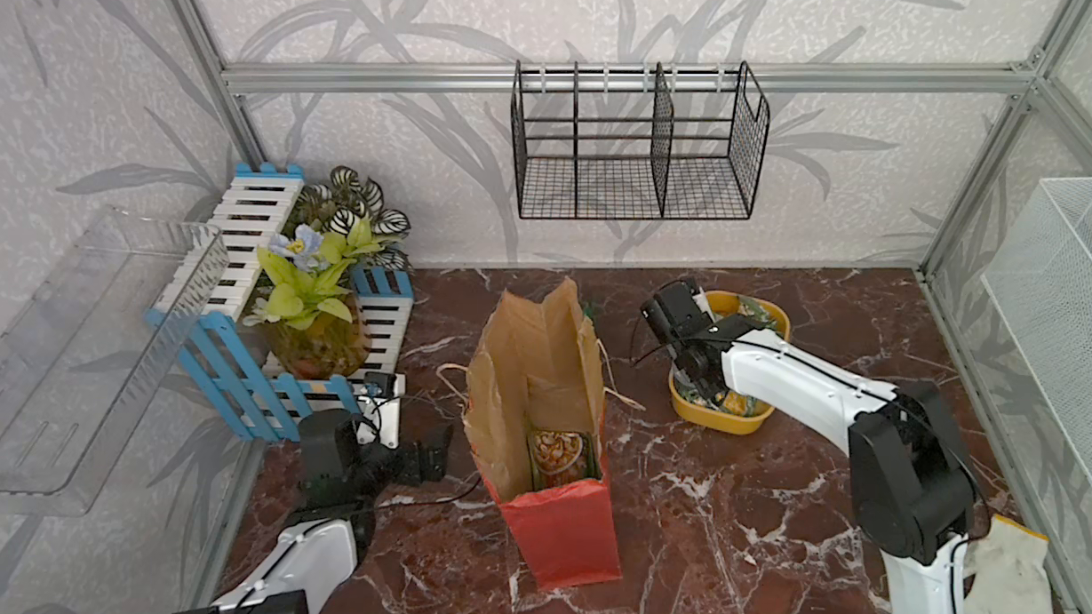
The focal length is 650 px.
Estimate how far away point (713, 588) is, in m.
0.862
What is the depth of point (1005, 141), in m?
1.034
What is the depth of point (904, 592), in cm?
60.0
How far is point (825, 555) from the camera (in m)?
0.889
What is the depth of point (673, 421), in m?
1.026
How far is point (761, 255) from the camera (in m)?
1.272
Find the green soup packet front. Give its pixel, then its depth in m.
(560, 457), 0.959 m
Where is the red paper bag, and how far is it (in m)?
(539, 399), 1.021 m
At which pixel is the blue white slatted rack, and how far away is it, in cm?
(202, 321), 79.3 cm
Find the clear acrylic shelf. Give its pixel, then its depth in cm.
(46, 415), 68.5 cm
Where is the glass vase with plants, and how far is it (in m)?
(339, 219), 0.900 m
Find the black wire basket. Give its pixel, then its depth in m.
(588, 142), 1.081 m
